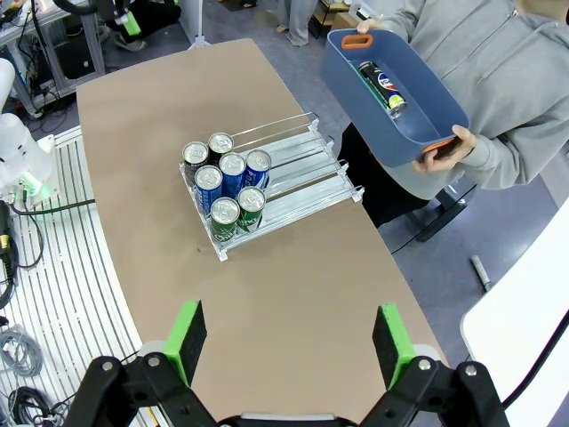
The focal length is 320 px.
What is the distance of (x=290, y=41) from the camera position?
87.93 inches

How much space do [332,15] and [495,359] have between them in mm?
2415

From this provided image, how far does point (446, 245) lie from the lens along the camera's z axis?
6.186 ft

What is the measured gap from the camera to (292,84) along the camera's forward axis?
81.61 inches

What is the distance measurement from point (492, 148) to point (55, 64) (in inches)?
81.58

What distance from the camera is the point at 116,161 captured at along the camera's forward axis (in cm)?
70.7

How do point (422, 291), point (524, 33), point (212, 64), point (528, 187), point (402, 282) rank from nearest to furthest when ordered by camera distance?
1. point (524, 33)
2. point (402, 282)
3. point (212, 64)
4. point (422, 291)
5. point (528, 187)

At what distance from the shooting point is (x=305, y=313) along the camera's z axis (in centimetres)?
65.9

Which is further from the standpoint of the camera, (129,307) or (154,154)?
(154,154)

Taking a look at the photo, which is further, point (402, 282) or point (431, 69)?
point (402, 282)

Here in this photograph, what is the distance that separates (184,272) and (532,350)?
1053mm

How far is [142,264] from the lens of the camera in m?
0.634

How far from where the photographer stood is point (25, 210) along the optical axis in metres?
0.714

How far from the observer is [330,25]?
2.190 meters

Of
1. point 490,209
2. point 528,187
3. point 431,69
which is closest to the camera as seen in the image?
point 431,69

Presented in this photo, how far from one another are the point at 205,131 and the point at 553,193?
3277 millimetres

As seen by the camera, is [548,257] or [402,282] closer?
[402,282]

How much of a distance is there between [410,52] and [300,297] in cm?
56.9

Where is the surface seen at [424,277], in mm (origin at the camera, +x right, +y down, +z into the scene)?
(839, 343, 1771)

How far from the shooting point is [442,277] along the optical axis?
179.8 cm

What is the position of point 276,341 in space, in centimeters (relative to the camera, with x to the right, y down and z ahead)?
(-1.6, 24.7, 62.7)

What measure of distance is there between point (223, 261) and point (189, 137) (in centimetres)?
33.2

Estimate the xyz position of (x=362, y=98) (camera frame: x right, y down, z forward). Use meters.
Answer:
(0.136, -0.212, 0.519)
